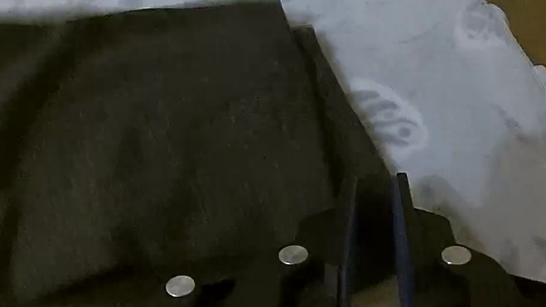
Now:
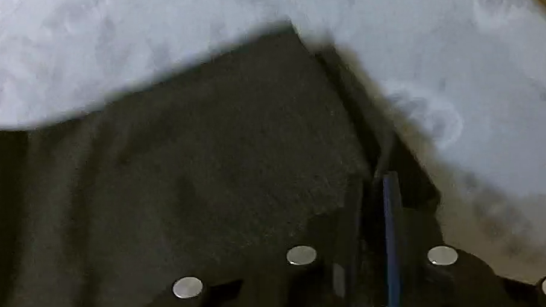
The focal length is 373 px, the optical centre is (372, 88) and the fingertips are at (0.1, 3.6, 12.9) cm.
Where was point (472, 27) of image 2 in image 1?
[451, 45]
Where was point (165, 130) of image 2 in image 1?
[118, 75]
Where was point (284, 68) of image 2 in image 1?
[259, 38]
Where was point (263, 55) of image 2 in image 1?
[238, 25]
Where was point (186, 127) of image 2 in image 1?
[141, 78]
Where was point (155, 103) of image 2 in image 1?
[116, 42]
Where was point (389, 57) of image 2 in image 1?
[366, 55]
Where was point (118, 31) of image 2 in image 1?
out of view
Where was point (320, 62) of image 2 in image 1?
[298, 44]
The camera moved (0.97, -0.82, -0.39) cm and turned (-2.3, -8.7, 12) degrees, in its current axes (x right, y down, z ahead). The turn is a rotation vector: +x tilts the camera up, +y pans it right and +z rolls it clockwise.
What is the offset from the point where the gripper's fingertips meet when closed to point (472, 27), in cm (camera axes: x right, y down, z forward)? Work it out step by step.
Same point in image 1: (451, 45)
Lens distortion: too large to triangulate
Depth ≈ 16.5 cm
Right of the camera ≈ 4.6 cm
Down from the camera ≈ -2.8 cm
Offset = (right, down, depth) - fingertips = (4.6, -2.8, 16.5) - (0.1, 3.6, 12.9) = (4.5, -6.4, 3.6) cm
Between the fingers? no
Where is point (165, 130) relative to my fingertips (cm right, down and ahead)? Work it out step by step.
Same point in image 1: (118, 75)
Lens distortion: too large to triangulate
Depth ≈ 13.5 cm
Right of the camera ≈ -8.5 cm
Down from the camera ≈ 1.8 cm
Offset = (right, down, depth) - fingertips = (-8.5, 1.8, 13.5) - (0.1, 3.6, 12.9) = (-8.6, -1.8, 0.6) cm
Between the fingers? no
